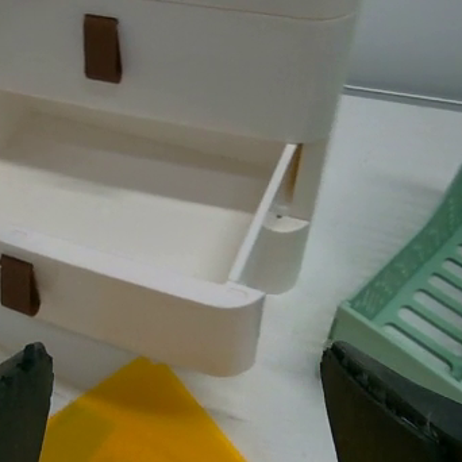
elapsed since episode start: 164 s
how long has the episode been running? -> 164 s
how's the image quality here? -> It's a bit soft and low-res, but bright enough to make things out.
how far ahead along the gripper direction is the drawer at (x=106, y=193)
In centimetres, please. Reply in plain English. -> That'd be 22.3 centimetres.
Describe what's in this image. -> A white drawer unit with brown pull tabs and one empty drawer open sits on a white surface, with a green slotted plastic item to the right, a flat yellow-orange item in front and dark gripper fingers at the bottom edge.
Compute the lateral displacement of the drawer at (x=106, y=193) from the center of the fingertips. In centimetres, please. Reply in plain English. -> That's 5.9 centimetres left.
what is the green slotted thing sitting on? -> the white surface
